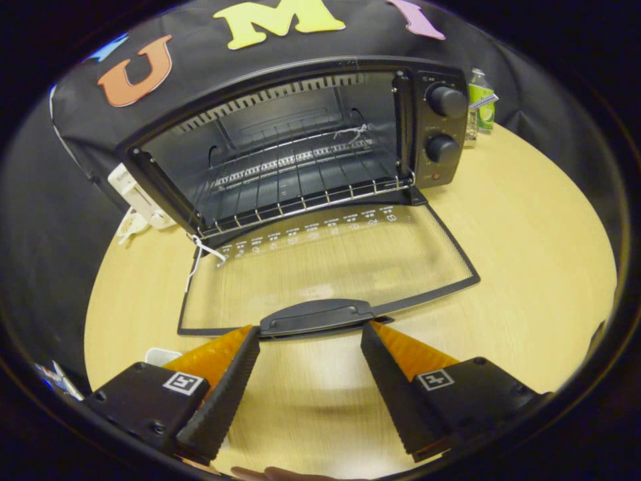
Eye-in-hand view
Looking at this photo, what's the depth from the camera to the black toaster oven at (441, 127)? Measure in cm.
16
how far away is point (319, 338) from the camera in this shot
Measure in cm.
18
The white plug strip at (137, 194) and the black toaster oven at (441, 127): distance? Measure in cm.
41
